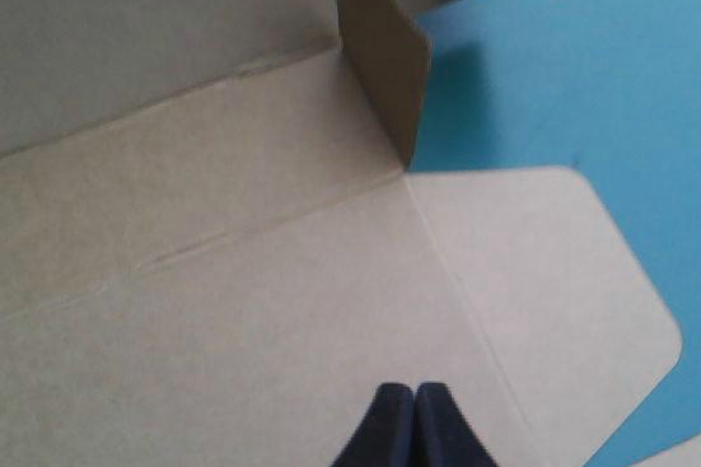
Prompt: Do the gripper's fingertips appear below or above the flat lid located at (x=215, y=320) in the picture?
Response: below

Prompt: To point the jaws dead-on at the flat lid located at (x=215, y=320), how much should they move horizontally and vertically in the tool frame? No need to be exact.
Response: 10 cm to the left and 7 cm down

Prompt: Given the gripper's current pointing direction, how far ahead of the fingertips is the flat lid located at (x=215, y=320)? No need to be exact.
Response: about 19 cm

